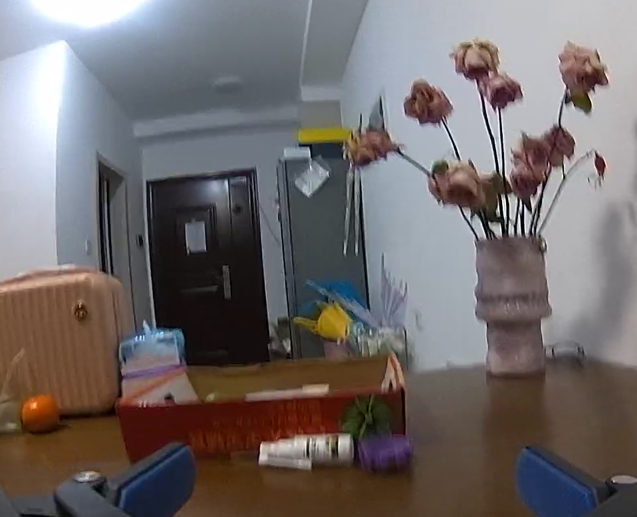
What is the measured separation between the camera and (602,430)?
460mm

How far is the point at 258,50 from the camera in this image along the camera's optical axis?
359.9cm

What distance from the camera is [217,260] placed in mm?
5057

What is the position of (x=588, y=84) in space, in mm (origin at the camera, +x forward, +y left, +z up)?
(628, -390, 276)

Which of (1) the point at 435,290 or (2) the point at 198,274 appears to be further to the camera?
(2) the point at 198,274

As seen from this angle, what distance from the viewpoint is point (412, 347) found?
2319 millimetres

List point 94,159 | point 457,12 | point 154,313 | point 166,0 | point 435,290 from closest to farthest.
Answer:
point 457,12
point 435,290
point 166,0
point 94,159
point 154,313

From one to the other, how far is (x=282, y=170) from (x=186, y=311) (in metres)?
2.218

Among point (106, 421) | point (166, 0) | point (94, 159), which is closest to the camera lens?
point (106, 421)

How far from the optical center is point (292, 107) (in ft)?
16.234

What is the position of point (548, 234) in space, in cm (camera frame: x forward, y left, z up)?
(103.3, -51.4, 6.5)

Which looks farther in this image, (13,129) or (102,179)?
(102,179)

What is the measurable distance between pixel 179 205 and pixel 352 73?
247.3 cm

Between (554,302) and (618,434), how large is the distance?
63.1 centimetres

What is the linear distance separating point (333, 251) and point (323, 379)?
2.717 metres

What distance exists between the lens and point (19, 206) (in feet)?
9.097

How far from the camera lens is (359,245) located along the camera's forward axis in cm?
343.7

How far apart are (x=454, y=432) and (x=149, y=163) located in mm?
5082

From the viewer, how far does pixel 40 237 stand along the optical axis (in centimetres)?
277.8

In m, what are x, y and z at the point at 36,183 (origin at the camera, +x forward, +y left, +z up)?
(2.795, 1.812, 0.542)

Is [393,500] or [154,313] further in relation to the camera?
[154,313]

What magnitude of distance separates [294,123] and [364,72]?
2.284 metres

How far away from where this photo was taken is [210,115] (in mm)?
4918
